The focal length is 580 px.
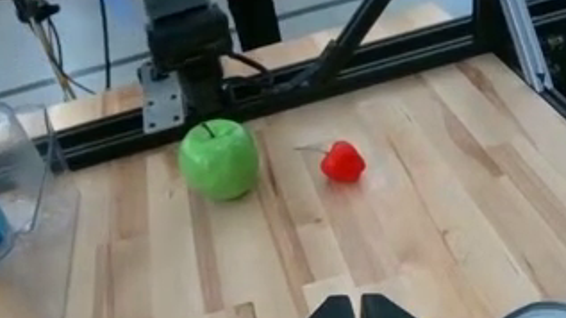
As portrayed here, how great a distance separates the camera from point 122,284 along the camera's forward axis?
0.538 metres

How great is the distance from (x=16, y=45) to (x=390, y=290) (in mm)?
3432

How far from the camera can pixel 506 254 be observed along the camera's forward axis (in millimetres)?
476

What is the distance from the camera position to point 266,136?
0.685m

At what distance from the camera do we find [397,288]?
47.2 cm

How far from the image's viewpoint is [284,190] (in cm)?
60.1

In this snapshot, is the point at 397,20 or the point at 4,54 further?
the point at 4,54

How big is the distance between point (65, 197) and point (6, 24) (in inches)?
137.75

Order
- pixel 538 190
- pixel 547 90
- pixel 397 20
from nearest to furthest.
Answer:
pixel 538 190 → pixel 547 90 → pixel 397 20

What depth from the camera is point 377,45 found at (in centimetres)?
76.2

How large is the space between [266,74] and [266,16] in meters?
0.301

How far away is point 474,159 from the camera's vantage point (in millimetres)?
580

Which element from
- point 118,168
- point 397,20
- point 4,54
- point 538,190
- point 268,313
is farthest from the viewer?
point 4,54

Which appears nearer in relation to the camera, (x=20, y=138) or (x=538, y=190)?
(x=538, y=190)

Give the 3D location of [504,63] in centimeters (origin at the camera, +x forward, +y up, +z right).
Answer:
(70.4, 11.5, 26.9)

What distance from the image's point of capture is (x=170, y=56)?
2.134ft

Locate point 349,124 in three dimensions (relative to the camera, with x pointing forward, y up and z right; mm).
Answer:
(672, 39, 77)

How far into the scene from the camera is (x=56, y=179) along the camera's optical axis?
685mm

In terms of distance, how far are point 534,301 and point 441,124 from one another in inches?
9.90

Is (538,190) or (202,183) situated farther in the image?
(202,183)

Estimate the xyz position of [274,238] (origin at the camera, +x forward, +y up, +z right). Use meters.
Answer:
(0.548, -0.076, -0.008)

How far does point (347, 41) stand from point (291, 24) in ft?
6.516

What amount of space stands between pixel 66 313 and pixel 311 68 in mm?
387
